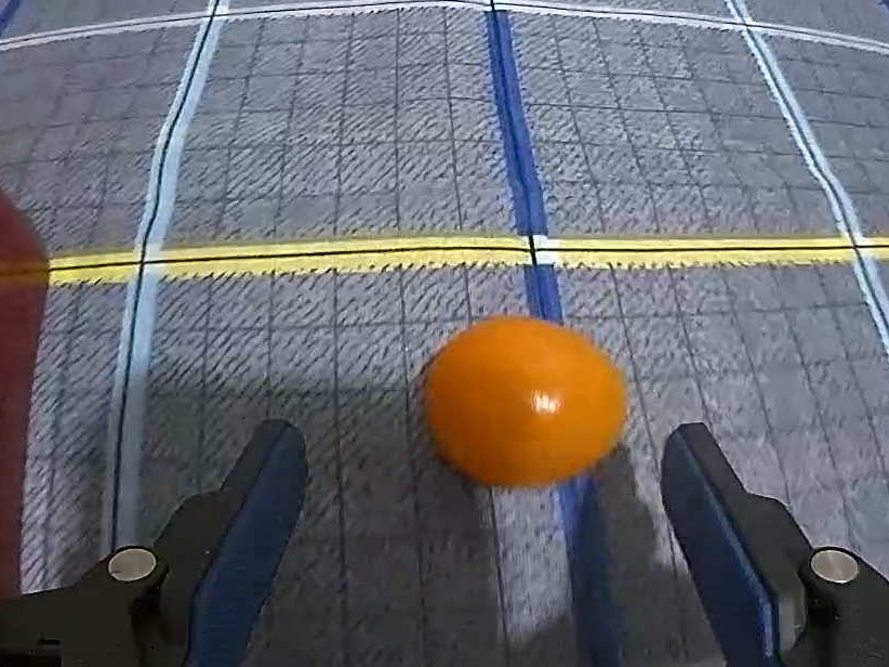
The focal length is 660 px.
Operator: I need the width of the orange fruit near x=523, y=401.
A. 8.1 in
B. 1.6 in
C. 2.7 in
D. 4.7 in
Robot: B.
